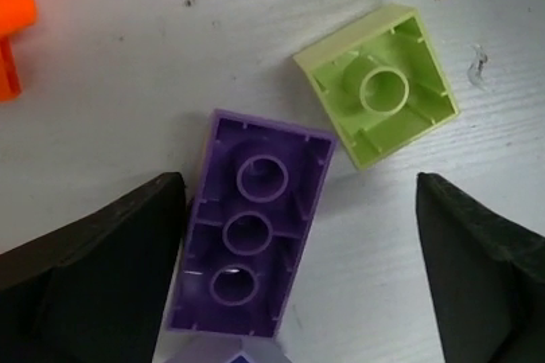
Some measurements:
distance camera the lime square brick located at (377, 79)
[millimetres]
That's 138 mm.
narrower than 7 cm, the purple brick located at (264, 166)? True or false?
true
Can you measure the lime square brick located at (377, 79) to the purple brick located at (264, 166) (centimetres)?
About 4 cm apart.
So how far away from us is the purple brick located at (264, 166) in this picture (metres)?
Close to 0.14 m.
